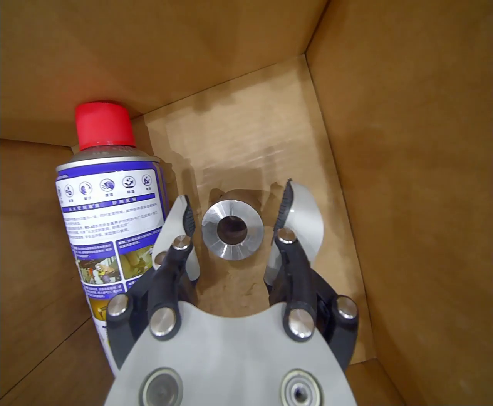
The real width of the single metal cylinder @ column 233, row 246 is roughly 1.5 in.
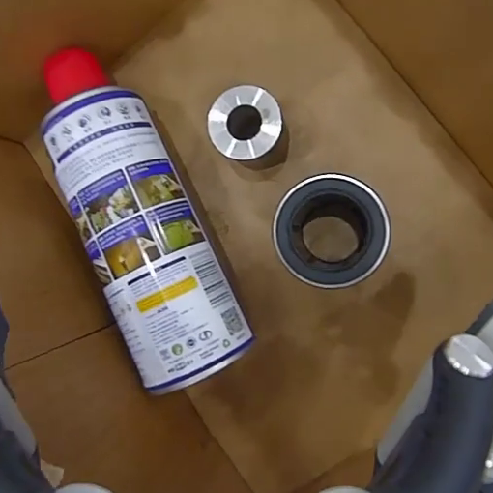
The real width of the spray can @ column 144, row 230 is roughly 2.3 in.
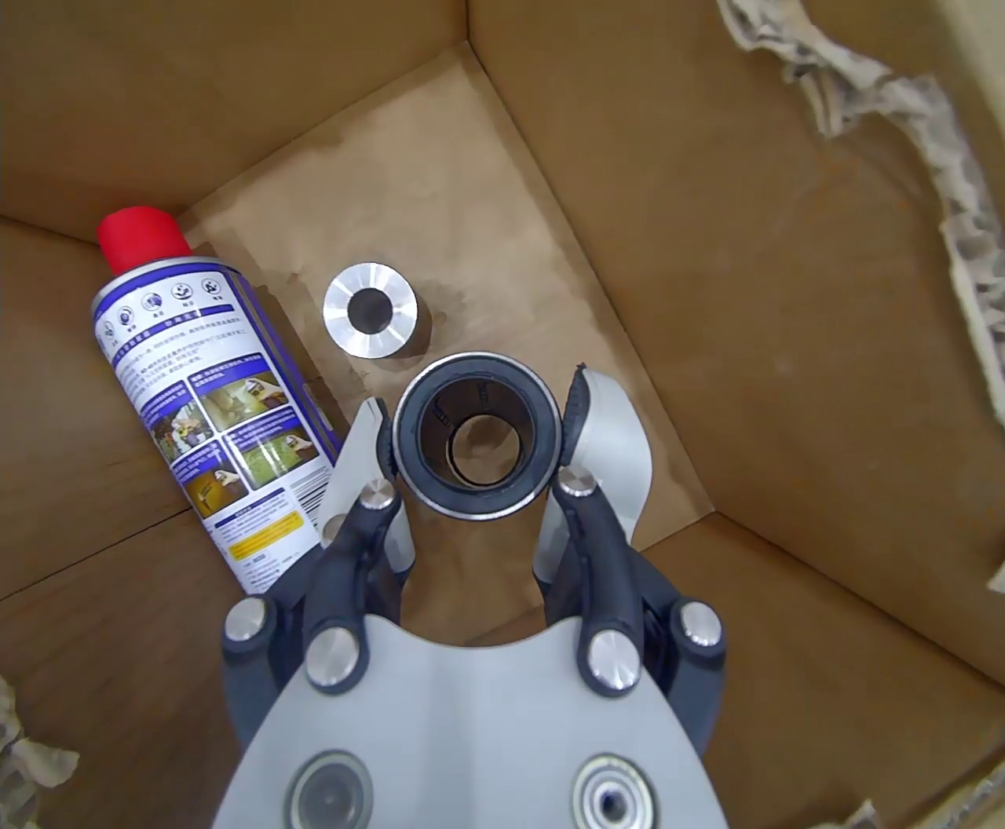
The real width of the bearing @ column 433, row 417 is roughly 1.9 in.
